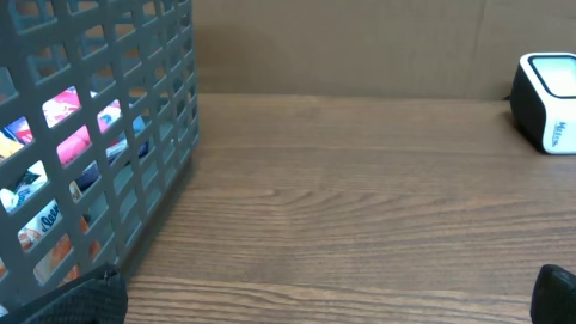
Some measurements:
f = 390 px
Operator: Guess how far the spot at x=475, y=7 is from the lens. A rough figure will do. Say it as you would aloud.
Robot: twenty inches
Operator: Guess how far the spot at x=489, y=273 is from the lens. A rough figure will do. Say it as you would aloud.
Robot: twelve inches
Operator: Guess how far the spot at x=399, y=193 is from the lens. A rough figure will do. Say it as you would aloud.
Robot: sixteen inches
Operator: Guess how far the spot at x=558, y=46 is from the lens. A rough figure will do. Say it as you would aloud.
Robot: twenty inches
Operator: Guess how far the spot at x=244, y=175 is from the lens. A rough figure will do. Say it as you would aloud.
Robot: seventeen inches
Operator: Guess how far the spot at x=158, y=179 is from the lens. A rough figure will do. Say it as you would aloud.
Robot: fourteen inches
